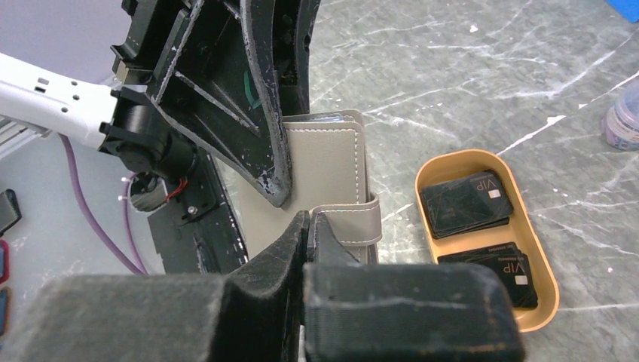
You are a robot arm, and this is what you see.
From the camera's point of view, is point (401,320) or the grey cover seen at (324,162) farther away? Reply in plain English.
From the camera's viewpoint, the farther of the grey cover seen at (324,162) and point (401,320) is the grey cover seen at (324,162).

Tell me the distance from the viewpoint to the black credit cards seen at (467,204). (in cm) Reply in plain English.
The estimated depth of the black credit cards seen at (467,204) from the camera is 36.8 centimeters.

closest to cam between the mustard-yellow tray seen at (550,290) and point (40,152)? Reply in plain English.
Of the mustard-yellow tray seen at (550,290) and point (40,152), nearest the camera position is the mustard-yellow tray seen at (550,290).

Now find how far the mustard-yellow tray seen at (550,290) is from the black credit cards seen at (467,204). (in cm) Reply in plain English.
The straight-line distance between the black credit cards seen at (467,204) and the mustard-yellow tray seen at (550,290) is 11.3 centimeters.

does point (217,347) exceed 2.1 centimeters in distance from the camera
Return a boolean.
True

depth of point (512,67)
(in cm) Reply in plain English.
Point (512,67) lies at roughly 43.9 centimeters from the camera.

